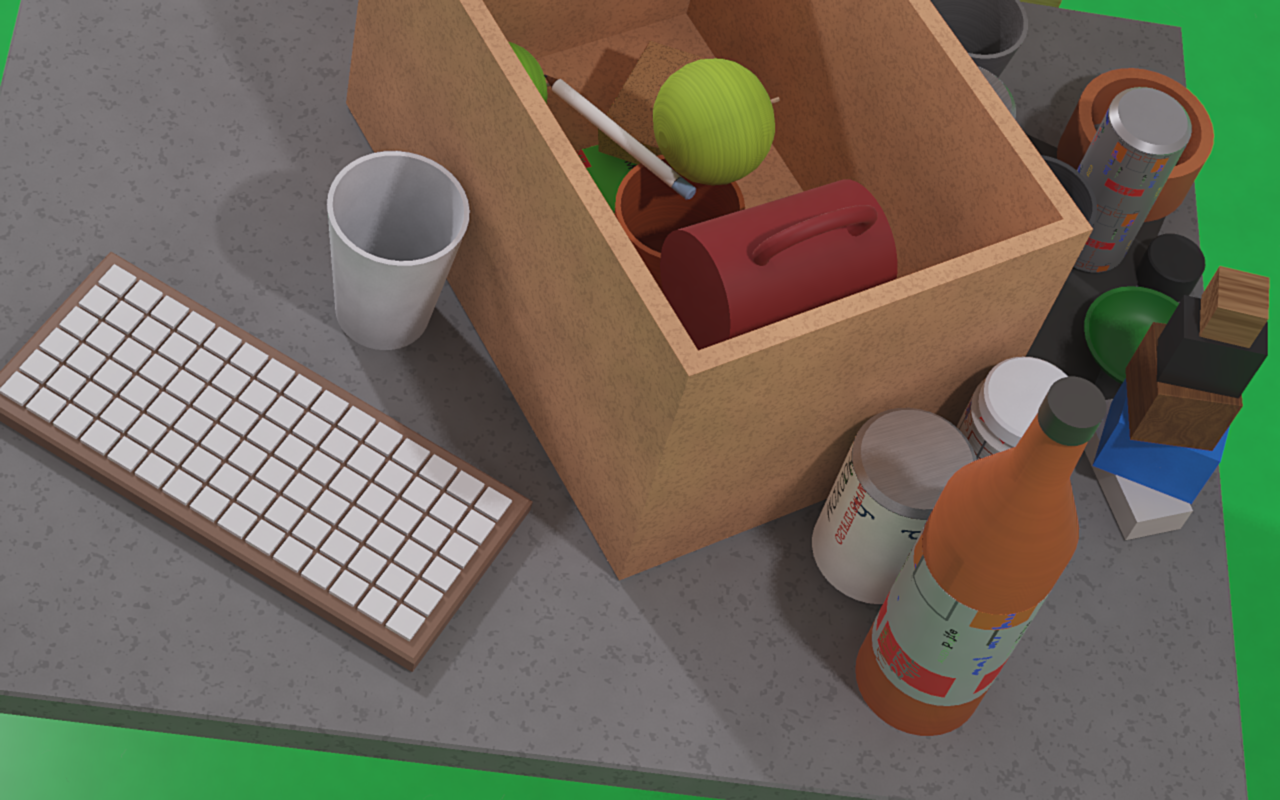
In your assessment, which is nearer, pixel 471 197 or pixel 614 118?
pixel 471 197

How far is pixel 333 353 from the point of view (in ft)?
5.181

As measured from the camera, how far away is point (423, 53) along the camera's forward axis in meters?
1.530

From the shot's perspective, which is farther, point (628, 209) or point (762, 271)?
point (628, 209)

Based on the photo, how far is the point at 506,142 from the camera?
146.1cm

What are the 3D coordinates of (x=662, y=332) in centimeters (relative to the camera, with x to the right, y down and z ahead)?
(1.2, -3.5, 135.5)

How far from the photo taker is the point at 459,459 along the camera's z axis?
1.538m

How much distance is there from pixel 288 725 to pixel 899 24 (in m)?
0.537

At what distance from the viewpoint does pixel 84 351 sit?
5.020ft

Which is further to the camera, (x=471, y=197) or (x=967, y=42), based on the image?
(x=967, y=42)

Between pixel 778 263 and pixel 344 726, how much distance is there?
13.88 inches

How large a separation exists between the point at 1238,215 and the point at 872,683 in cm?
161.3

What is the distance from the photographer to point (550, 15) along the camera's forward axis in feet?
5.551

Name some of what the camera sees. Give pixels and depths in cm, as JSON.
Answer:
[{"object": "pen", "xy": [621, 137], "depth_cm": 153.6}, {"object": "block", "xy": [1205, 355], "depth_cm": 148.8}]

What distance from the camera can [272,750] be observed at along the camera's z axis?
2.410m

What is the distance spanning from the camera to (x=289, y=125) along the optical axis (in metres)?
1.667

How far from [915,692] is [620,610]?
179 mm

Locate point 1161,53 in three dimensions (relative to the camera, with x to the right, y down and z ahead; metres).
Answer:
(0.367, -0.244, 1.833)
